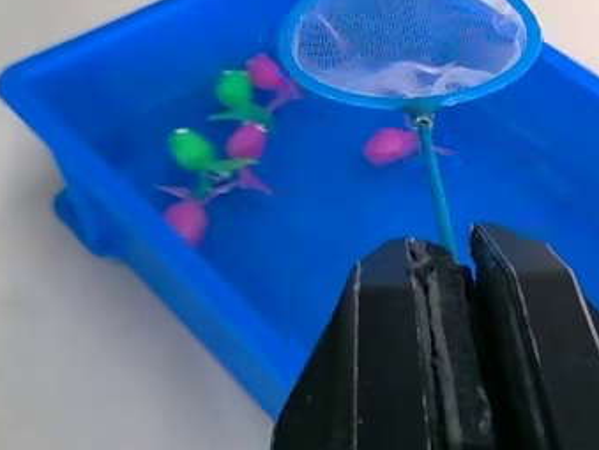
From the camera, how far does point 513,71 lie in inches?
7.13

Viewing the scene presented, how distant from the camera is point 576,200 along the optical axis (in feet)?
1.022

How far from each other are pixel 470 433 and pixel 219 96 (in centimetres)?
29.3

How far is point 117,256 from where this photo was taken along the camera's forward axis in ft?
1.034

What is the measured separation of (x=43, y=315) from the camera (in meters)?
0.304

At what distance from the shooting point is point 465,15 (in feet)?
0.647

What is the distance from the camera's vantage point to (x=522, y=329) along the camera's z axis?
0.214ft

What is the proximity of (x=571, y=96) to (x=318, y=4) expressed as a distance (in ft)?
0.461

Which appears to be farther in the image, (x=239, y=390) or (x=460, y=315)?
(x=239, y=390)

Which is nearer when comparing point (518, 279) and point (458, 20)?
point (518, 279)

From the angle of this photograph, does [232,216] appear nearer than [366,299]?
No

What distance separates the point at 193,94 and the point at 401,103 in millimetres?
171

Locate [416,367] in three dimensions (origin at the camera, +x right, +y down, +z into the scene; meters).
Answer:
(0.011, 0.013, 0.062)

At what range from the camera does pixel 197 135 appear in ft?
1.046

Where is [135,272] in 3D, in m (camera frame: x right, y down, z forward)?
(-0.069, 0.020, 0.311)

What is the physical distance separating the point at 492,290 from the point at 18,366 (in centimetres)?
25.9

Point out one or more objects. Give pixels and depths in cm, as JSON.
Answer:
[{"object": "toy fish", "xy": [188, 149], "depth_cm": 31.6}]

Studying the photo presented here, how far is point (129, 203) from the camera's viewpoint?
0.821 ft
